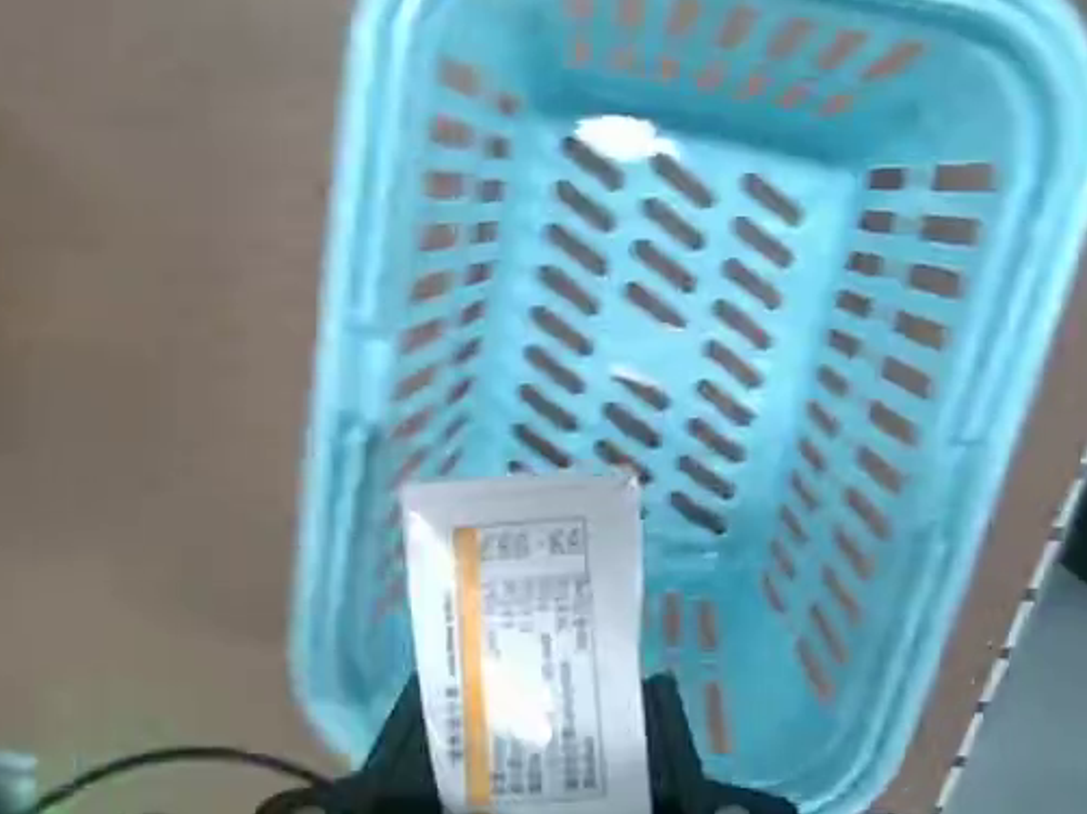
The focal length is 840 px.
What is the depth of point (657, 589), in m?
0.469
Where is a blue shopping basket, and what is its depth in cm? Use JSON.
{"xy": [704, 356], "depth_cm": 45.3}
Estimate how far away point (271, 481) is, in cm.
48.5
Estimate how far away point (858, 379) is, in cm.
37.6
